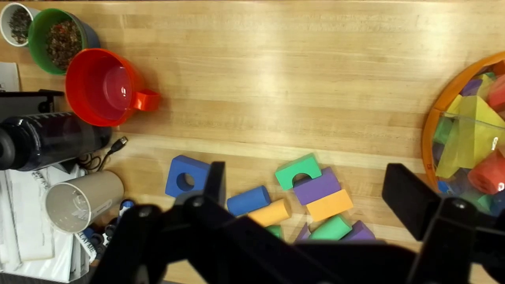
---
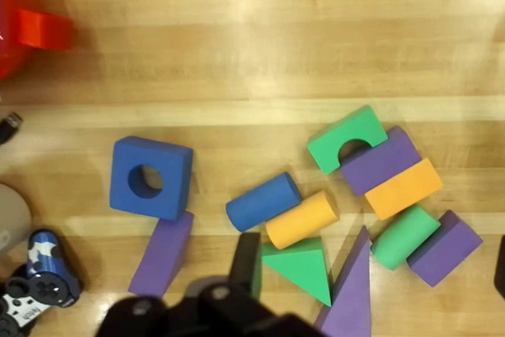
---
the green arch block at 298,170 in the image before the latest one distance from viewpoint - 51.5 cm
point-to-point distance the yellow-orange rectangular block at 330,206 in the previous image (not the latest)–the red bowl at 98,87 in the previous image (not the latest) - 50.3 cm
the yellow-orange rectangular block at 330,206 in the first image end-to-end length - 7.6 cm
